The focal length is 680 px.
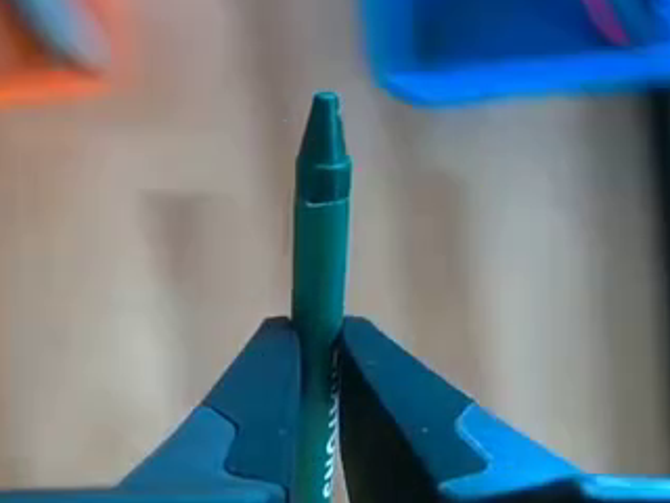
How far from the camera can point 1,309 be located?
23.4cm

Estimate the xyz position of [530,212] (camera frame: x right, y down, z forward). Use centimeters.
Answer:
(7.2, -1.5, 26.0)

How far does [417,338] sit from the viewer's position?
10.21 inches

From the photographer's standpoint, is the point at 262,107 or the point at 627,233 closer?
the point at 262,107

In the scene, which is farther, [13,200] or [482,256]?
[482,256]

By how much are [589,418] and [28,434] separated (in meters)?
0.212

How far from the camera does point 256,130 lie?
0.241 meters

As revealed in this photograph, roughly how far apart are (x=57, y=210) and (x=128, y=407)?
3.03 inches

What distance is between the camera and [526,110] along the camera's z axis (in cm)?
25.5

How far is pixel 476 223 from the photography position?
0.257m

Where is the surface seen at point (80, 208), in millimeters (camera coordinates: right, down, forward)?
(-92, -15, 235)

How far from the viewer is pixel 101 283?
0.784ft

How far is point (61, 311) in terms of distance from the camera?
23.8cm

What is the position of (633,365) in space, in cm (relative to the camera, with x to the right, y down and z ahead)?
(11.3, 4.3, 27.3)

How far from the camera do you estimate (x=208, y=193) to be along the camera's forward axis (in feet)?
0.791

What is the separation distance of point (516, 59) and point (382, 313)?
0.340 feet

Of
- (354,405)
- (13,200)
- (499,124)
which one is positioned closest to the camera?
(354,405)

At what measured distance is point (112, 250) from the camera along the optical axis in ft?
0.781

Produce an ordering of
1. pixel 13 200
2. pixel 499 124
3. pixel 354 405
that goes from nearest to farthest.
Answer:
pixel 354 405, pixel 13 200, pixel 499 124

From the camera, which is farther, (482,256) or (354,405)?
(482,256)

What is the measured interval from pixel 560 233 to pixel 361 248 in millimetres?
75

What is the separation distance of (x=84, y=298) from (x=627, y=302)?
20.3 centimetres

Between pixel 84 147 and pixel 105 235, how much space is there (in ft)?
0.106
